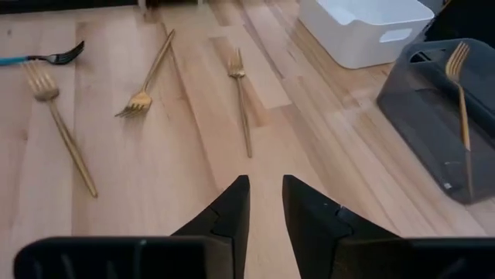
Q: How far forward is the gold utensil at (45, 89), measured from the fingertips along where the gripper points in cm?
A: Roughly 21.7 centimetres.
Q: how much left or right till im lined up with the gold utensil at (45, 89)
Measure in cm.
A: Left by 26.2 centimetres.
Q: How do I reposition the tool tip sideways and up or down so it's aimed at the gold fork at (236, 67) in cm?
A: Left by 2.7 centimetres, then up by 2.6 centimetres.
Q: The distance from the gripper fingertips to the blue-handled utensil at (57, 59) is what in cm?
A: Roughly 38.7 centimetres.
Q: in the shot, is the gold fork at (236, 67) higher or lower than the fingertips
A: Higher.
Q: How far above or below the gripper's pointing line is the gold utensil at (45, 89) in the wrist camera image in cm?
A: Up by 0.6 centimetres.
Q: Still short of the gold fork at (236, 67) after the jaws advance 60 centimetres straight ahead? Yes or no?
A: No.
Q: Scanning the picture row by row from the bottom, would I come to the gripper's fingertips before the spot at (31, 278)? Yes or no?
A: No.
